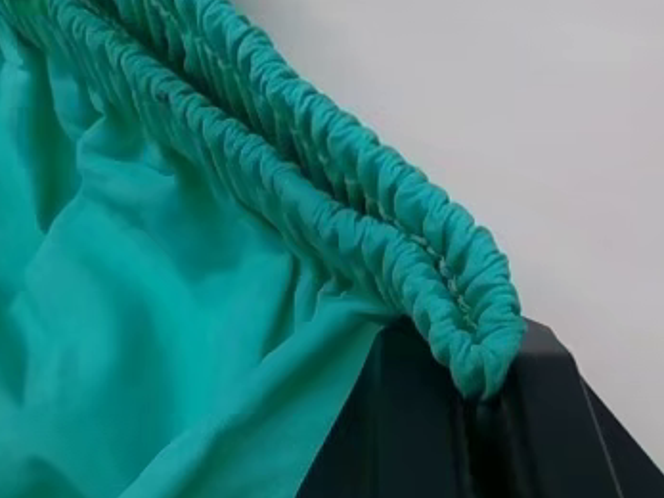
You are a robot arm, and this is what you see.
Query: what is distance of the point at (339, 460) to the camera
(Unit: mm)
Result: 66
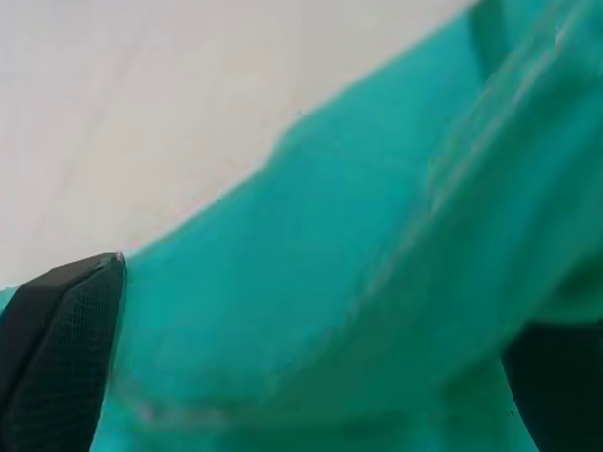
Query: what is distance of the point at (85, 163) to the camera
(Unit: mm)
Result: 218
